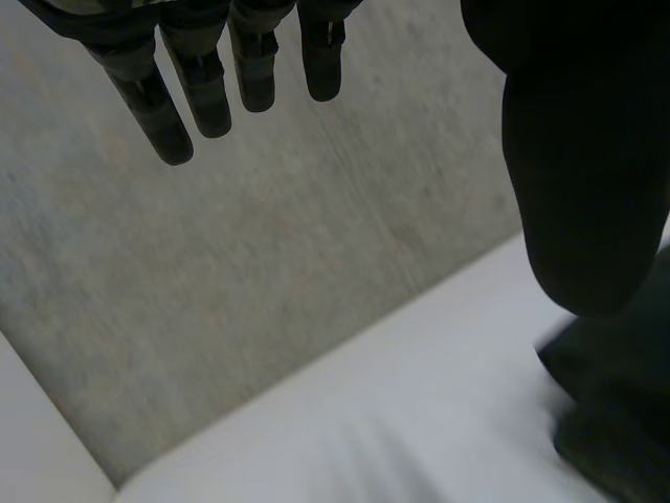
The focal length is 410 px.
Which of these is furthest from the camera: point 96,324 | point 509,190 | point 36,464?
point 509,190

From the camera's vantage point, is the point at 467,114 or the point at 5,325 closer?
the point at 5,325

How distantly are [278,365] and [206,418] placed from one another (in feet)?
0.460

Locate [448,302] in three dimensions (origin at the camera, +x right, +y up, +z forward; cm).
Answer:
(17.6, -7.4, 64.2)

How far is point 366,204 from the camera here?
68.2cm

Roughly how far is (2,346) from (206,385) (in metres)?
0.283

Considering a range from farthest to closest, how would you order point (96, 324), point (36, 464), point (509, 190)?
1. point (509, 190)
2. point (96, 324)
3. point (36, 464)

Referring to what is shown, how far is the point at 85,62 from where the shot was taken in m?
0.585

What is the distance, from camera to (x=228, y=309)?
0.648m

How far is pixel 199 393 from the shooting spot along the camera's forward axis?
64.7 cm

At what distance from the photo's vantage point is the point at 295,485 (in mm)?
439

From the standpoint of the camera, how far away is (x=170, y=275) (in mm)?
627

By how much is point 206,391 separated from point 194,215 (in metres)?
0.278

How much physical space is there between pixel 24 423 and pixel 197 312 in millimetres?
252

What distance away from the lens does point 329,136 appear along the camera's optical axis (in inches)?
26.07

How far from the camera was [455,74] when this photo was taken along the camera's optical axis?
698 mm

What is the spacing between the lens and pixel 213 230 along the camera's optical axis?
63.5 cm

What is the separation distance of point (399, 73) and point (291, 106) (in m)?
0.190

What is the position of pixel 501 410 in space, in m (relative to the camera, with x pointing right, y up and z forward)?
(0.168, -0.157, 0.414)

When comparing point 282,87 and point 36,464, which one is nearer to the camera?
point 36,464

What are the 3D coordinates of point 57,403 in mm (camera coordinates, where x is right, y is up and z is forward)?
(-415, -221, 605)

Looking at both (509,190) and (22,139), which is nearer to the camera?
(22,139)

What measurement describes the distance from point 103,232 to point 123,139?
139 millimetres
